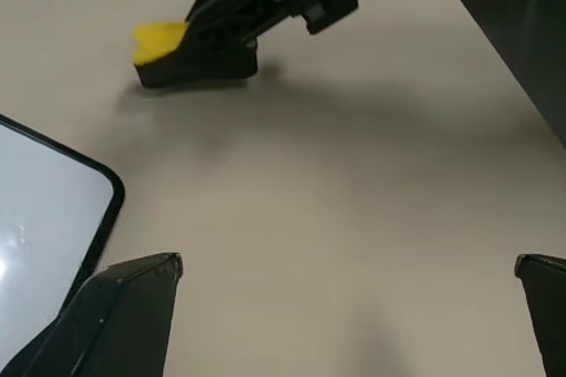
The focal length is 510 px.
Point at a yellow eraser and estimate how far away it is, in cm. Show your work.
Location: (158, 38)
Edges: (159, 22), (159, 57)
Apparent size = 57 − 22 = 35 px
True size ≈ 1.9 cm
Distance = focal length × true size / apparent size = 510 × 1.9 / 35 = 27.7 cm
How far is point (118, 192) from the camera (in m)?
0.215
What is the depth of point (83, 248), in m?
0.185
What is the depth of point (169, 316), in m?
0.097
